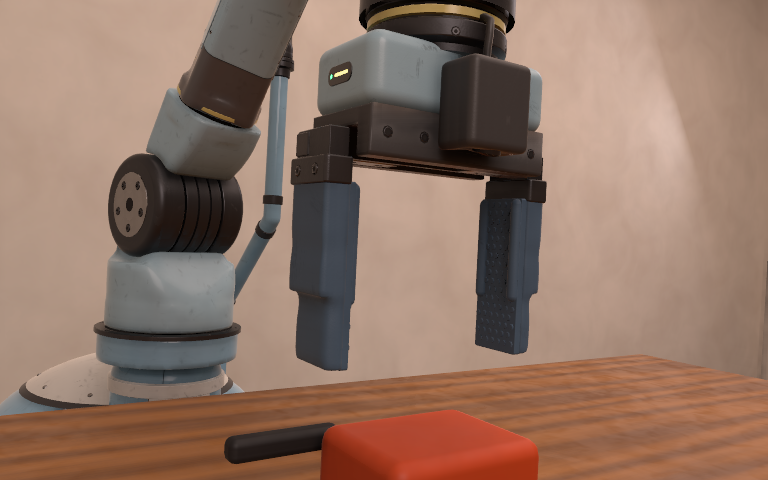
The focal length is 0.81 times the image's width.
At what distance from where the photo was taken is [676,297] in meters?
4.250

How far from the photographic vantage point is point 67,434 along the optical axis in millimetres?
572

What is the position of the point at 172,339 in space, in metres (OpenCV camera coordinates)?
(-0.256, 0.121, 0.762)

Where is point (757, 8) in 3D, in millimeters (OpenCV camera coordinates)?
(2794, -1732, 4707)

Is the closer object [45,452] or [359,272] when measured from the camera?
[45,452]

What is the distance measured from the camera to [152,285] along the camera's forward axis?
0.768m

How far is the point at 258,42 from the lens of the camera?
717 millimetres

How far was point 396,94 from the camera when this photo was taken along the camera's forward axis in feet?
0.802

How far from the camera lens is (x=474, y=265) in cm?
323.1

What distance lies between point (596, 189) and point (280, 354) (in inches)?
85.52

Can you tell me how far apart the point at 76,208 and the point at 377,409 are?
72.89 inches

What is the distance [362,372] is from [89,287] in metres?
1.226

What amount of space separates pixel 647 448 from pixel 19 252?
210.0 centimetres

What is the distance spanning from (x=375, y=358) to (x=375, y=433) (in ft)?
8.685

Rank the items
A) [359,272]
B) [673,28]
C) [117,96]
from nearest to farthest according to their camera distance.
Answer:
[117,96]
[359,272]
[673,28]

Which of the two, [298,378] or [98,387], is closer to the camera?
[98,387]

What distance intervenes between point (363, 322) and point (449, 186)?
806mm

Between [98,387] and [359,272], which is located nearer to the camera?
[98,387]

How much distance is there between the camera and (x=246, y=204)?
253.9cm

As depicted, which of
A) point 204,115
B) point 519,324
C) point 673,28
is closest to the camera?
point 519,324

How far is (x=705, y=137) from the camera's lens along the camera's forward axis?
4378mm

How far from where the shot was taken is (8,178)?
2.079 m

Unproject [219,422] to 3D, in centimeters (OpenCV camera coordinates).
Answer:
(-16.5, 18.3, 63.2)
